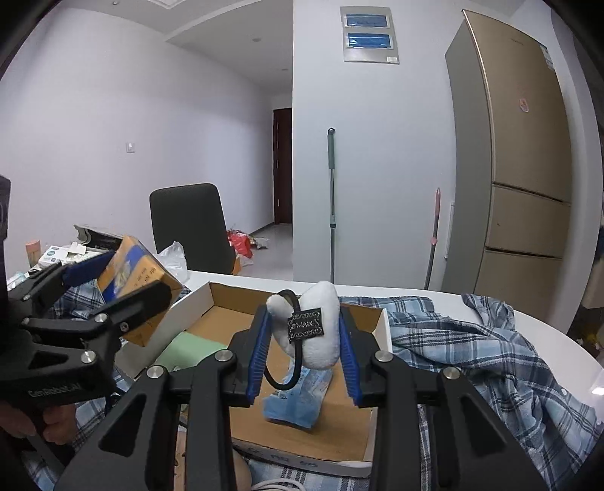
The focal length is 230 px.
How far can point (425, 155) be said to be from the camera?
105.2cm

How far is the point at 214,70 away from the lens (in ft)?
6.482

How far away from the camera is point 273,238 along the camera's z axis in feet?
11.295

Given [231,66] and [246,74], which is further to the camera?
[246,74]

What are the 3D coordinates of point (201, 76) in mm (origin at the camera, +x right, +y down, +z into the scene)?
(-1091, -1922, 1825)

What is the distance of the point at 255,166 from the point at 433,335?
3553 mm

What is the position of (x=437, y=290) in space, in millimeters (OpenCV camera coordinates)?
(840, 233, 1241)

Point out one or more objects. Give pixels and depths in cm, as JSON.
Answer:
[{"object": "rumpled plaid shirt", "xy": [471, 347], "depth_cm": 17.7}, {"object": "white plush toy", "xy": [320, 324], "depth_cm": 10.2}, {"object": "light blue crinkled packet", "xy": [298, 397], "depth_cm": 15.4}, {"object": "open cardboard box", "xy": [381, 324], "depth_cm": 23.2}]

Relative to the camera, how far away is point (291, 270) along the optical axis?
92.66 inches

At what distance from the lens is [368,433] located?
5.41 inches

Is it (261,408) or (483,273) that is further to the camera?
(483,273)

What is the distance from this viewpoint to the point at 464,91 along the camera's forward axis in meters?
0.690

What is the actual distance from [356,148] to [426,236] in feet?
2.059

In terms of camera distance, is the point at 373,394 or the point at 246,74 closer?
the point at 373,394

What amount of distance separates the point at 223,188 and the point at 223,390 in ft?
9.421

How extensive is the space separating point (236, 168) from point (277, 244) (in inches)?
46.75

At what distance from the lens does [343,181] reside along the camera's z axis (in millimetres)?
1231

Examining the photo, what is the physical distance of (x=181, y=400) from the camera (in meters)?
0.063
